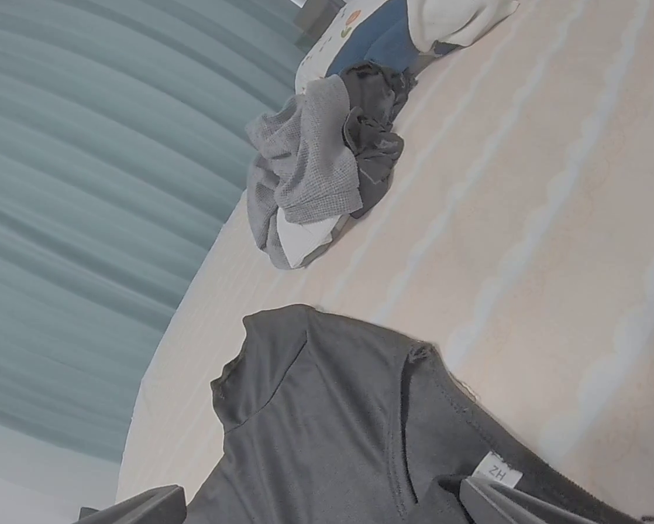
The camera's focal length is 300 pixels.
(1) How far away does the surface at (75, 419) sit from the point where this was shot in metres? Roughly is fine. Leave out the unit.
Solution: 1.6
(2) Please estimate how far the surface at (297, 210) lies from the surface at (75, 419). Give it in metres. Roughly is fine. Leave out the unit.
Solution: 2.4
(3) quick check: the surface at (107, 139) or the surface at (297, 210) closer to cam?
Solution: surface at (297, 210)
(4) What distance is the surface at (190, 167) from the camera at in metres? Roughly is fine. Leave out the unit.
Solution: 1.4
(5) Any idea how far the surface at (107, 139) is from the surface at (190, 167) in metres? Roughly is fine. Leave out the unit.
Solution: 0.4
